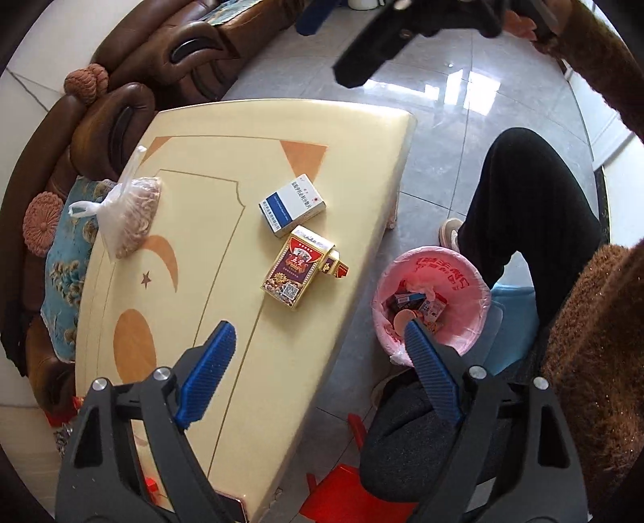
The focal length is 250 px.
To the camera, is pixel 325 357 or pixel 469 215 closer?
pixel 325 357

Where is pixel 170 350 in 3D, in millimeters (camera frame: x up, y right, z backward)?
(-171, -281, -375)

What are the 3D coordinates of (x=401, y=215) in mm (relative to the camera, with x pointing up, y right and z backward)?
(144, 269, -798)

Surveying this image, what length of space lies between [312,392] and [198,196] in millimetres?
405

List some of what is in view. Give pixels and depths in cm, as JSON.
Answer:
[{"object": "white box", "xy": [292, 205], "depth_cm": 34.9}, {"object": "red box", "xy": [292, 268], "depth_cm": 32.7}, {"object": "pink trash bin", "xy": [463, 322], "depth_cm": 51.5}, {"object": "yellow table", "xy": [226, 250], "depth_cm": 38.7}]

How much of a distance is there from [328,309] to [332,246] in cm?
8.5

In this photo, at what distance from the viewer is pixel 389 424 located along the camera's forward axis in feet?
1.114

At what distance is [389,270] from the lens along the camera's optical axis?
0.504 metres

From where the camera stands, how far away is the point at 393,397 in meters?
0.447

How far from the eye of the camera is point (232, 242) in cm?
38.7

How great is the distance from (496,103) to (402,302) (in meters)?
1.082

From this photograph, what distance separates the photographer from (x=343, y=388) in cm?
72.5

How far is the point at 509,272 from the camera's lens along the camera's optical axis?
67.1cm

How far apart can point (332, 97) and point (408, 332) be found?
1.188 meters

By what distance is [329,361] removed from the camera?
31.6 centimetres

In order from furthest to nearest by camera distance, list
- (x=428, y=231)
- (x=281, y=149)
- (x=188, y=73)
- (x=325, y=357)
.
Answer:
(x=188, y=73) → (x=428, y=231) → (x=281, y=149) → (x=325, y=357)

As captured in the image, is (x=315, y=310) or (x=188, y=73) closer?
(x=315, y=310)

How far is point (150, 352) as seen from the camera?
0.387 metres
